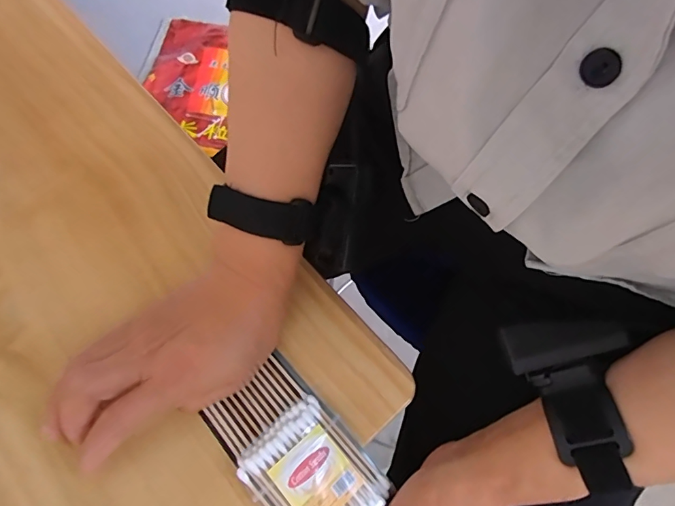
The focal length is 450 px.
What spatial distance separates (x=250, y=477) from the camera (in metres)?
0.258

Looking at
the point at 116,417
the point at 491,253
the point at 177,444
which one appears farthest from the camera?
the point at 491,253

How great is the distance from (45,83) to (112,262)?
0.680ft

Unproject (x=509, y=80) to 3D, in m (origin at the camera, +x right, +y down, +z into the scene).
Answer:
(0.062, -0.062, 0.162)

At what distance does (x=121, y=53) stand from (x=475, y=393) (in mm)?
1261

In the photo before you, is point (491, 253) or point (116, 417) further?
point (491, 253)

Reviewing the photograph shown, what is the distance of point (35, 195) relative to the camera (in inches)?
14.18

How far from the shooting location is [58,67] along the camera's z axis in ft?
1.412

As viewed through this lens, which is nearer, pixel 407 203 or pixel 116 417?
pixel 116 417

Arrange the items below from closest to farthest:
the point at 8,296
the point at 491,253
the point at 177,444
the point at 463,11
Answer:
1. the point at 463,11
2. the point at 177,444
3. the point at 8,296
4. the point at 491,253

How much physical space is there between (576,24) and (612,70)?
1.9 cm

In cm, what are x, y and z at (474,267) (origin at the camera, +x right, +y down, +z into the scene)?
(12.4, 1.3, 40.4)

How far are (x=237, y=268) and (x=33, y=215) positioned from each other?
185mm

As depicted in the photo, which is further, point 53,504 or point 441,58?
point 53,504

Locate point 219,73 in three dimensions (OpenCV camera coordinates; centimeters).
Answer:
(-30.6, -46.9, 119.4)

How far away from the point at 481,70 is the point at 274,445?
0.222m

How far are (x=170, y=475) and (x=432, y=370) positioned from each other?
22.4 cm

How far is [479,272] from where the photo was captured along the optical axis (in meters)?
0.402

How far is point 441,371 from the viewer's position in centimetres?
39.2

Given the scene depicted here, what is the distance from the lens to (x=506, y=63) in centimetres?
15.7

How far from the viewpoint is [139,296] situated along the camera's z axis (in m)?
0.320

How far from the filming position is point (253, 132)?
0.245m

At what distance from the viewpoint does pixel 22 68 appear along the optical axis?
0.432m
